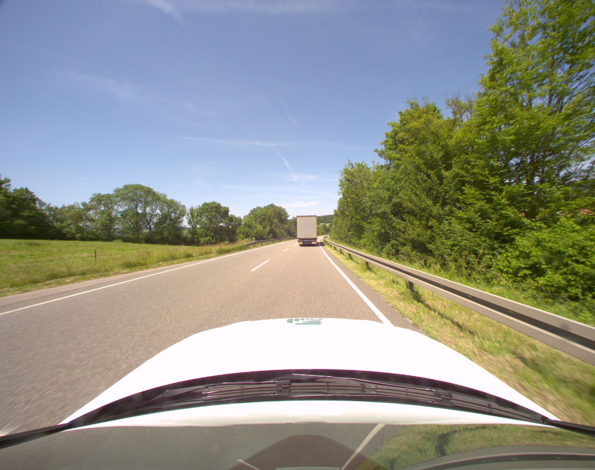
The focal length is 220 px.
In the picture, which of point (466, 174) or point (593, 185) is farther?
point (466, 174)

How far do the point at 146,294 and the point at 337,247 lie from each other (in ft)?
55.5

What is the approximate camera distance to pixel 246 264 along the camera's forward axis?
1196cm

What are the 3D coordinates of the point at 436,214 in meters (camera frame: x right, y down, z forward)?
(6.03, -0.84, 10.00)

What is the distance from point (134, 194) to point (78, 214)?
16.4 m

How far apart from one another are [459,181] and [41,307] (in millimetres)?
13696

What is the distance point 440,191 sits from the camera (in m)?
10.3

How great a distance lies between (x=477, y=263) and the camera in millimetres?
6713

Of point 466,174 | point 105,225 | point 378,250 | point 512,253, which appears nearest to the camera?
point 512,253

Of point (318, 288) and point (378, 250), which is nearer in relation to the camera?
point (318, 288)

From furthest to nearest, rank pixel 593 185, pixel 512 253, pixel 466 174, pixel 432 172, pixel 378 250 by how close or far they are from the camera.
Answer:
pixel 378 250 → pixel 432 172 → pixel 466 174 → pixel 593 185 → pixel 512 253

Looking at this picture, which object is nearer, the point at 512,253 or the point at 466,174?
the point at 512,253

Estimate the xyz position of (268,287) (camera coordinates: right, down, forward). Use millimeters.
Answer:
(-980, 1558, 6519)

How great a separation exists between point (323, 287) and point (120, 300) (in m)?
5.13

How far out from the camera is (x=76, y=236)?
7527cm

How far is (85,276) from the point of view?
894 cm

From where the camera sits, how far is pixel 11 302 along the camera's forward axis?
17.5 ft

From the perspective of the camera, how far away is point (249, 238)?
41.4 meters

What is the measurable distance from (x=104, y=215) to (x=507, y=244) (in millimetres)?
95634

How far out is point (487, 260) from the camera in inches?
271

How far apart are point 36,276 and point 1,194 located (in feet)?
314

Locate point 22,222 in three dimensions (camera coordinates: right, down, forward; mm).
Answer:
(-81811, -3291, 65254)

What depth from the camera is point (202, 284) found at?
23.1ft
